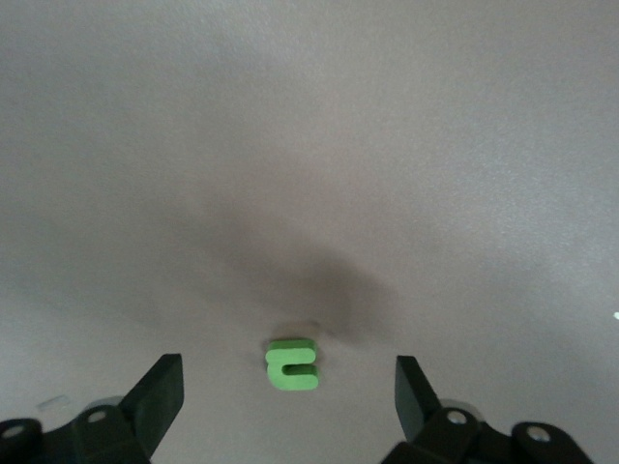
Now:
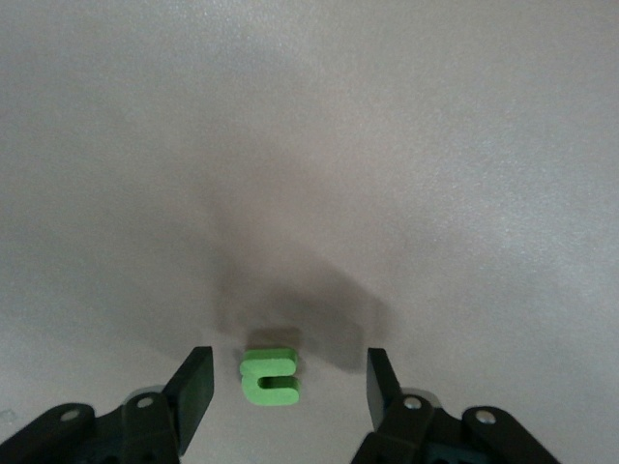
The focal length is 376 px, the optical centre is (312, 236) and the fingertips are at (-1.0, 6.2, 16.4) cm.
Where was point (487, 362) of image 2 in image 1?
[487, 350]
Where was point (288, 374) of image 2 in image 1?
[309, 362]
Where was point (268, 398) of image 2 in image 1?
[291, 384]
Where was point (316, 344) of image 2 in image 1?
[333, 334]
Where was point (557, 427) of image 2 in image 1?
[553, 410]
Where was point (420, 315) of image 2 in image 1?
[425, 308]
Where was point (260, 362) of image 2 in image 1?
[283, 351]
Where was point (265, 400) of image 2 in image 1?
[288, 386]
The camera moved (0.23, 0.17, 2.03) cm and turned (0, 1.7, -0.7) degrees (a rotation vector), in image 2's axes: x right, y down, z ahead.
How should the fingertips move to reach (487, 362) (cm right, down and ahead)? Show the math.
Match in image 1: (487, 350)
Lens distortion: small
Without the rotation = (487, 350) rotated by (0, -1.7, 0.7) degrees = (472, 351)
Disparity in x = 472 - 487 = -15 px
Pixels from centre = 472 - 312 = 160 px
Depth = (focal length * move right - pixels from centre * move ahead) / disparity = (376 * 0.23 - 160 * 2.03) / (-15) = (86.48 - 324.8) / (-15) = -238.32 / (-15) = 15.9 cm
Right of the camera = (x - centre x) * depth / focal length = (487 - 312) * 15.9 / 376 = 7.4 cm
Down from the camera = (y - centre y) * depth / focal length = (362 - 236) * 15.9 / 376 = 5.3 cm
Offset = (right, down, depth) - fingertips = (7.4, 5.3, 15.9) - (-1.0, 6.2, 16.4) = (8.4, -0.9, -0.5) cm
If I closed now, would that point be between the fingertips? no
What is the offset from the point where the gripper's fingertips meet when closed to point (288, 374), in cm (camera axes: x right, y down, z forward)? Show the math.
Match in image 1: (309, 362)
Lens distortion: small
Without the rotation = (309, 362) rotated by (0, -1.7, 0.7) degrees = (296, 362)
Disparity in y = 362 - 374 = -12 px
Pixels from centre = 362 - 236 = 126 px
Depth = (focal length * move down - pixels from centre * move ahead) / disparity = (376 * 0.17 - 126 * 2.03) / (-12) = (63.92 - 255.78) / (-12) = -191.86 / (-12) = 16.0 cm
Right of the camera = (x - centre x) * depth / focal length = (288 - 312) * 16.0 / 376 = -1.0 cm
Down from the camera = (y - centre y) * depth / focal length = (374 - 236) * 16.0 / 376 = 5.9 cm
Offset = (right, down, depth) - fingertips = (-1.0, 5.9, 16.0) - (-1.0, 6.2, 16.4) = (0.0, -0.3, -0.4) cm
If I closed now, would that point be between the fingertips? yes
